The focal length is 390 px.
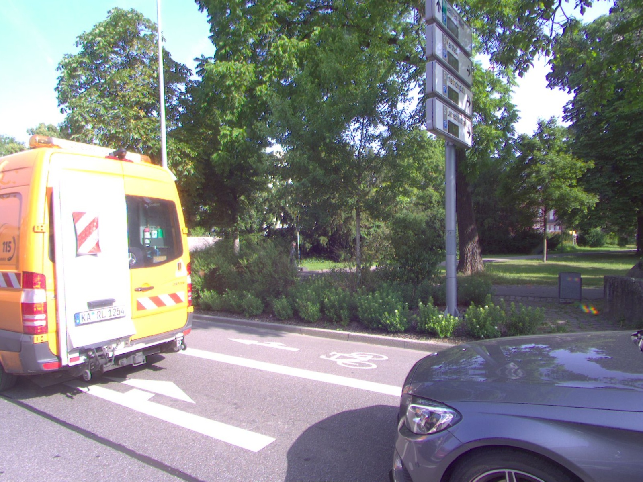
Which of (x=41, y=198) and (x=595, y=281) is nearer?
(x=41, y=198)

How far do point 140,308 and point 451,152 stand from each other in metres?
5.93

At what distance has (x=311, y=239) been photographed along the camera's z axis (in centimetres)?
2973

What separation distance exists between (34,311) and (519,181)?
26636 millimetres

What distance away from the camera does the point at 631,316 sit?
669 cm

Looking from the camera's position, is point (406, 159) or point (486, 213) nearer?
point (406, 159)

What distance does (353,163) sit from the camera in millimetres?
10399

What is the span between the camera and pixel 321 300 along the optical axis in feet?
27.8

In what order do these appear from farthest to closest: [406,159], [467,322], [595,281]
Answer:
[595,281], [406,159], [467,322]

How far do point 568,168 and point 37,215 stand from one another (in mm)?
26408

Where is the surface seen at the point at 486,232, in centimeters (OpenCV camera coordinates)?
(1548, -79, 3711)

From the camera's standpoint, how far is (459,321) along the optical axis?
23.1 ft

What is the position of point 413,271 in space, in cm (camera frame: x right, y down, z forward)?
(231, 74, 990)

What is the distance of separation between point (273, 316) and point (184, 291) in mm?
3466

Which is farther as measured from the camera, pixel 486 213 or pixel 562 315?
pixel 486 213

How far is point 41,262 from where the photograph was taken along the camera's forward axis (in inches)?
150

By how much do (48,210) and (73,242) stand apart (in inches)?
15.4

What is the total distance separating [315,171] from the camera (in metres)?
9.18

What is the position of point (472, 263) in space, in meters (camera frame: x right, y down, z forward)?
(5.98, 0.87, 15.59)

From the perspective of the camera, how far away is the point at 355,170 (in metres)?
10.2

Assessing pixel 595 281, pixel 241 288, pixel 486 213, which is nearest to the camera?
pixel 241 288

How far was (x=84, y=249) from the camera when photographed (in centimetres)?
399

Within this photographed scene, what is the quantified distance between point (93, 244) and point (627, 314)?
8.19 meters
